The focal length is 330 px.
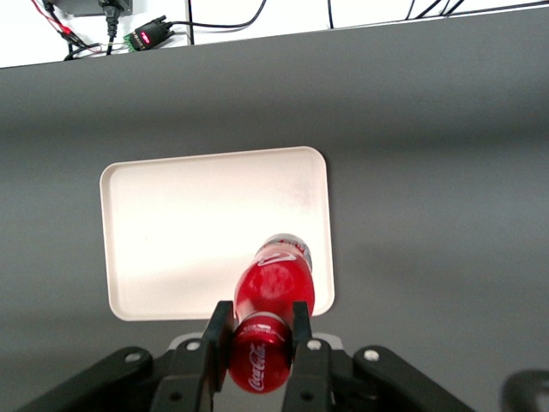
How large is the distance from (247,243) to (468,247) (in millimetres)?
345

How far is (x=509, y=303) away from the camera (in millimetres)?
501

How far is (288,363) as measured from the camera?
0.131 metres

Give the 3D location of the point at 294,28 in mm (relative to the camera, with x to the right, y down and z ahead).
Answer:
(26, -287, 530)

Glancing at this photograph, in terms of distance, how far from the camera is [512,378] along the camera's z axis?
503 mm

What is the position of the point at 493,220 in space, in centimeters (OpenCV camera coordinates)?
(32.9, 2.1, 50.1)

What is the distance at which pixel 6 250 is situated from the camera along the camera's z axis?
583mm

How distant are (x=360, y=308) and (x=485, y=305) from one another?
0.621 ft

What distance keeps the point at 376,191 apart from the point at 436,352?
10.58 inches

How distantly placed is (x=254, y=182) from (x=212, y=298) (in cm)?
20.4

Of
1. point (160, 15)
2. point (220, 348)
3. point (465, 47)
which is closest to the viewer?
point (220, 348)

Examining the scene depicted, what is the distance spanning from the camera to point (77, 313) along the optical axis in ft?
1.874

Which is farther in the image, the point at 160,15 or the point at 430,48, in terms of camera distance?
the point at 160,15

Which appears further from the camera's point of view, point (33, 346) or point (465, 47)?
point (33, 346)

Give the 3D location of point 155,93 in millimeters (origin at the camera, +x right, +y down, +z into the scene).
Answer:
(-206, -188, 550)

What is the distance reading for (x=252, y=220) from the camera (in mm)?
537

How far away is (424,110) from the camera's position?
1.668 feet

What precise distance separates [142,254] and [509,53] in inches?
25.98

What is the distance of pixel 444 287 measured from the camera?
510 mm

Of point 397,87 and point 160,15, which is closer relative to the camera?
point 397,87

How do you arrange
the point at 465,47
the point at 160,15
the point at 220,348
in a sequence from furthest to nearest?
the point at 160,15 → the point at 465,47 → the point at 220,348

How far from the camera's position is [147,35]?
541 mm

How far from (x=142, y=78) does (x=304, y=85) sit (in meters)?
0.272
